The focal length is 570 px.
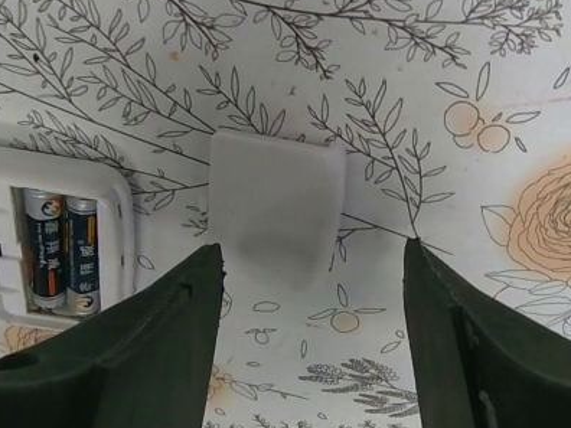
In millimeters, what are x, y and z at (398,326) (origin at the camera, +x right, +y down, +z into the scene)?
(36, 36, 182)

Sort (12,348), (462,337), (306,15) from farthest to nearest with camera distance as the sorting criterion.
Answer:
(12,348) > (306,15) > (462,337)

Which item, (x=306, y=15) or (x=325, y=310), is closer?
(x=306, y=15)

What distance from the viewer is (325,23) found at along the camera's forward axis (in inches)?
5.07

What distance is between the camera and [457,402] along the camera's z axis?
3.58 inches

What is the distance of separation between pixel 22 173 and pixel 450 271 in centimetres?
10.5

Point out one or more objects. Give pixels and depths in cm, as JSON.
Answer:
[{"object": "loose white cover", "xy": [274, 203], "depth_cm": 15.8}]

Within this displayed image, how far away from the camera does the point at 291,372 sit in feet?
0.650

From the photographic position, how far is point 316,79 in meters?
0.137

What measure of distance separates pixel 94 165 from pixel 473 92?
99 mm

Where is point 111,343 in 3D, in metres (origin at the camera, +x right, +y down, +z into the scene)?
(-0.025, 0.019, 0.085)

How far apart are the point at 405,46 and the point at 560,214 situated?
6.6cm

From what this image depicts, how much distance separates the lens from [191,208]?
162 millimetres

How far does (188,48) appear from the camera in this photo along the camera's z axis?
0.443ft

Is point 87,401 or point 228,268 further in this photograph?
point 228,268

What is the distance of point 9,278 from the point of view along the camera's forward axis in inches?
6.39

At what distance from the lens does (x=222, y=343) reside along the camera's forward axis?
193 millimetres

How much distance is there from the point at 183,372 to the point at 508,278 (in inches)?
4.12
